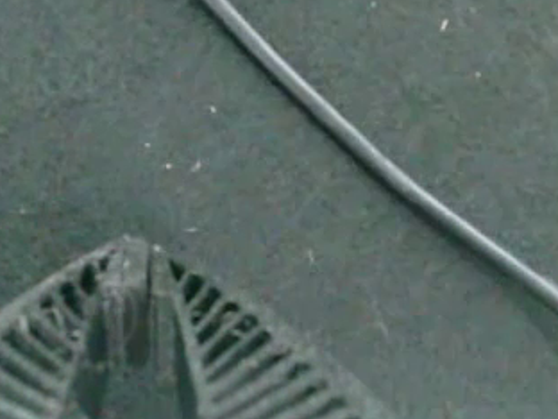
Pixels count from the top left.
Prompt: Quick one: depth of the point at column 344, row 181? Give it in cm. Round it. Just the number.
Response: 14

Prompt: Is the point at column 136, row 287 more remote from the camera than the point at column 47, row 90?
Response: No

Prompt: How far is the point at column 365, row 301 to the point at column 288, row 398? Give it in cm. Round it. Just the number.
Response: 5

Prompt: What distance is the point at column 288, row 398 from the camera at? Give it in cm. Round it. Just the number.
Response: 10

Prompt: Based on this photo, what's the distance between the point at column 517, row 360 and the point at column 344, row 181? Give it in cm. Round it. Just the number.
Response: 4

Prompt: Find the distance between the point at column 517, row 360 and the camera. Give it in cm. Round it. Just the number.
Response: 14

